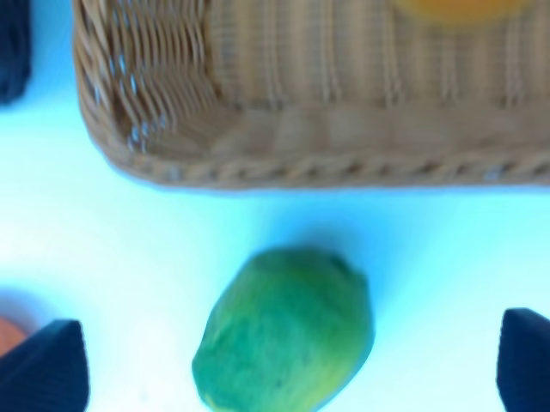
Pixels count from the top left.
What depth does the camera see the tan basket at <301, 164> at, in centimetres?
17.8

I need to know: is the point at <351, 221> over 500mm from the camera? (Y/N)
N.

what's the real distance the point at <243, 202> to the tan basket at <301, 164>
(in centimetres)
7.8

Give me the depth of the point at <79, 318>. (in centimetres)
26.2

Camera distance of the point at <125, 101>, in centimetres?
18.1

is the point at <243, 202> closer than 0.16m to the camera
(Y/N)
N.

